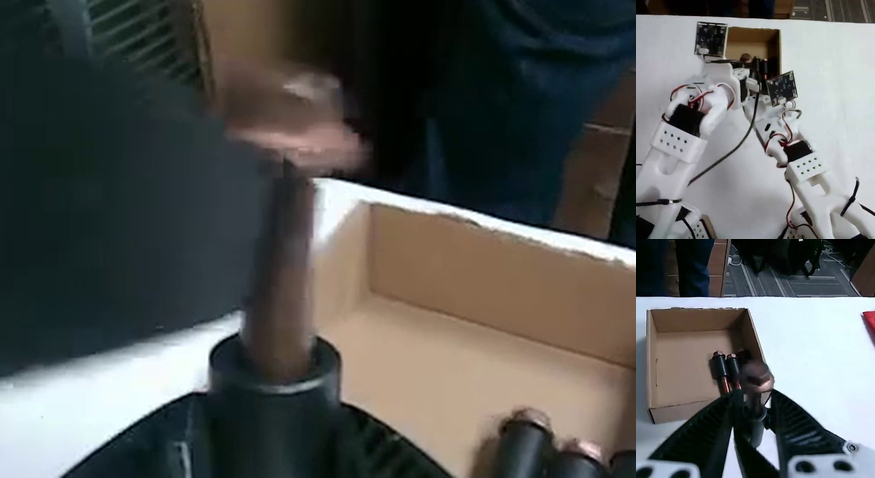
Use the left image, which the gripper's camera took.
**How far back from the lens is the sleeve seen at [269, 477]? Roughly is fine.**
13 cm

**How far back from the lens is the spot at [548, 276]? Roughly is fine.**
36 cm

**How far back from the lens is the spot at [541, 433]? Roughly is fine.**
31 cm

